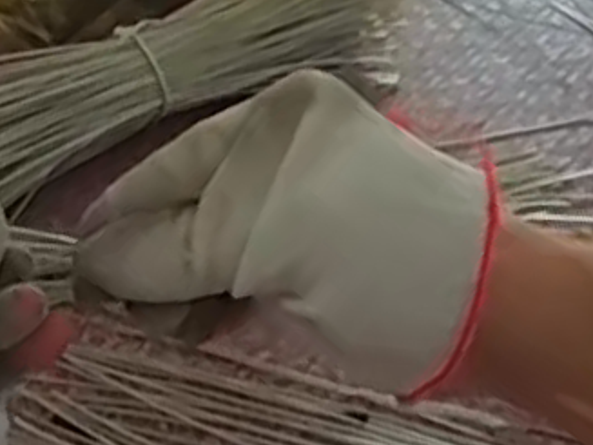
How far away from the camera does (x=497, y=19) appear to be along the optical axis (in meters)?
0.60

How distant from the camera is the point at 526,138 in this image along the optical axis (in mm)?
524

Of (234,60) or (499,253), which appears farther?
(234,60)

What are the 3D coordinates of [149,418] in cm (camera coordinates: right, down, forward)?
(-5.4, 7.2, 40.8)

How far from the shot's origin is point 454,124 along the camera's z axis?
1.755ft

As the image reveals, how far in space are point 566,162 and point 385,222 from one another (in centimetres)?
24.4

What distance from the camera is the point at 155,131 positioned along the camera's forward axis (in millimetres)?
525

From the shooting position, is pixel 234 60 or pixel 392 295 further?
pixel 234 60

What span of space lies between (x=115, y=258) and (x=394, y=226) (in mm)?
73

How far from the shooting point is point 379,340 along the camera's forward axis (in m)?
0.29

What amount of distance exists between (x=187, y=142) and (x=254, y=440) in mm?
138

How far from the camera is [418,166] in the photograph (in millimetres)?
293

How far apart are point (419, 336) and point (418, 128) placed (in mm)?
257

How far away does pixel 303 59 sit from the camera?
0.55m

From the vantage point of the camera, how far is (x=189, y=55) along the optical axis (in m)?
0.50

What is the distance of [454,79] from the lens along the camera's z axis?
56.3 cm

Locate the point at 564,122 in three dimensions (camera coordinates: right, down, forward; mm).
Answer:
(124, -47, 535)

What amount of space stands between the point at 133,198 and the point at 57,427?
5.44 inches

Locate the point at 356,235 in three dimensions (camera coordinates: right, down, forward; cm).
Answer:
(1.5, 0.3, 28.8)

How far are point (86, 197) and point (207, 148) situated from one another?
0.705 ft
